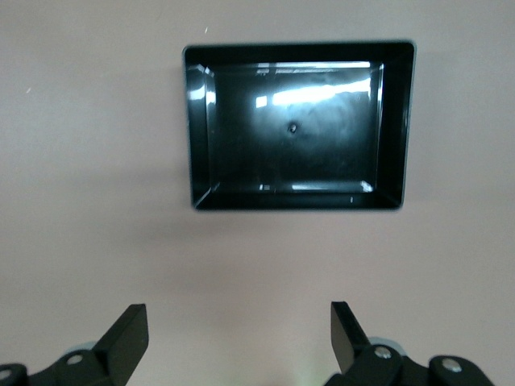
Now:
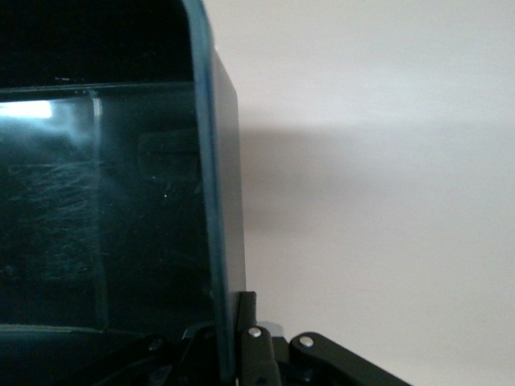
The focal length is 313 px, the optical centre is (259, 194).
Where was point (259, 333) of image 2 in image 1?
on the gripper
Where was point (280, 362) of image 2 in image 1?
on the gripper
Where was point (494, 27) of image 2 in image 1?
out of view
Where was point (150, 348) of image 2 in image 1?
on the gripper
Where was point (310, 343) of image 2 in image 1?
on the gripper
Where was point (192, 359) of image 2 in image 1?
on the gripper
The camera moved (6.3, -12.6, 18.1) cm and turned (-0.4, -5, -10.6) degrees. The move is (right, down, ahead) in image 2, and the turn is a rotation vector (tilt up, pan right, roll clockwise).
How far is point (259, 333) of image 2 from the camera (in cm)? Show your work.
In image 1: it moves with the camera, so can't triangulate
Depth by eye ~ 11.7 cm
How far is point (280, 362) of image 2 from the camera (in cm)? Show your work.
In image 1: it moves with the camera, so can't triangulate
Depth by eye ~ 10.8 cm
